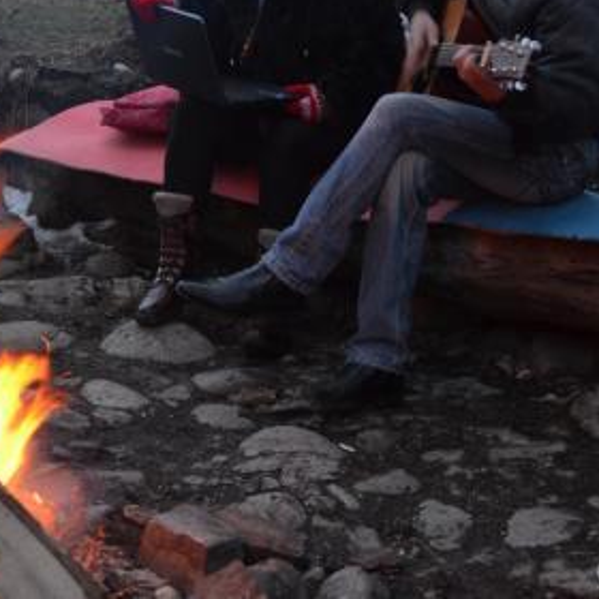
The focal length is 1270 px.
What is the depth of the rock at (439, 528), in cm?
310.9
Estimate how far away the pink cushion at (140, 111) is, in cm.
500.8
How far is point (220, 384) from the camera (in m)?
3.984
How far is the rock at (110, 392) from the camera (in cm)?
383.6
